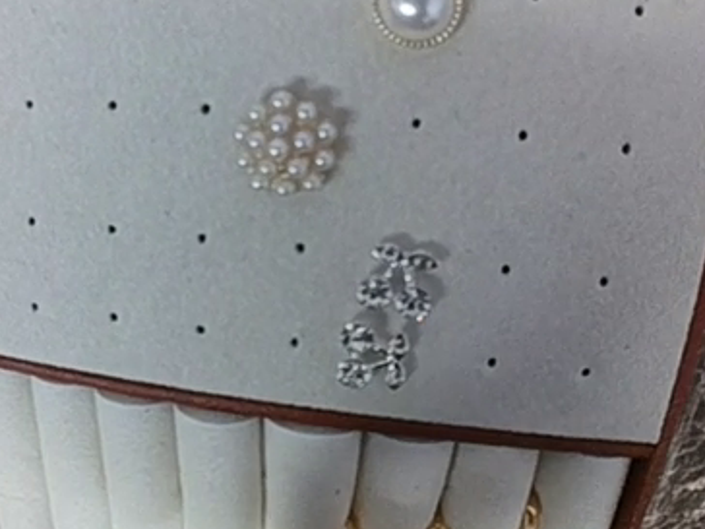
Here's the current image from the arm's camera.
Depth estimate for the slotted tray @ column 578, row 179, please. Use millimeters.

86mm from the camera.

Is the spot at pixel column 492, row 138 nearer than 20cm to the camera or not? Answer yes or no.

yes

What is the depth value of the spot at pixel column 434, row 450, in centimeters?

Its depth is about 10.1cm.

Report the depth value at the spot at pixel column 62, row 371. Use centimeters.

That's 10.4cm.

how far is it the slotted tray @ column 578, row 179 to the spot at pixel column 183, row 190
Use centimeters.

Around 5.5cm, point to point.

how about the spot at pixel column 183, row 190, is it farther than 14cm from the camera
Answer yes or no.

no

